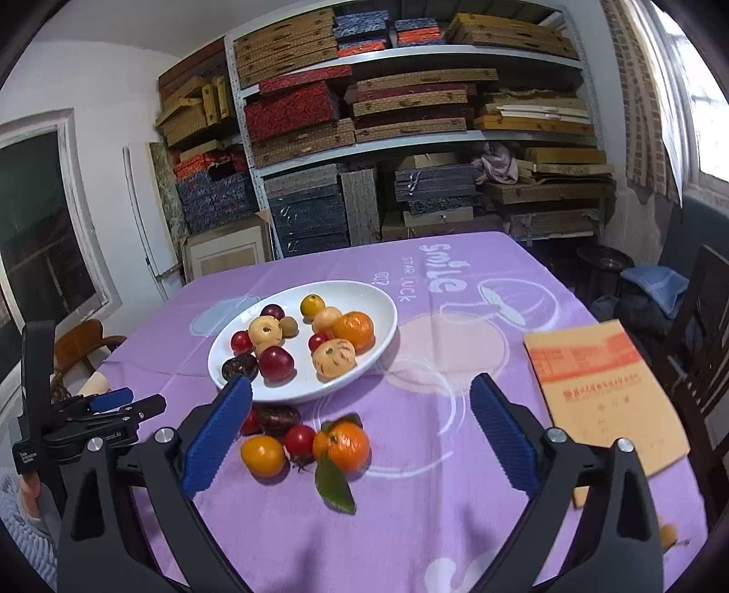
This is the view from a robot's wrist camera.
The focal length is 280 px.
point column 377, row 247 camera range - 0.70 meters.
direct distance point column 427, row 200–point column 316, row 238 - 0.61 meters.
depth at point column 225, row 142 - 1.57 meters.
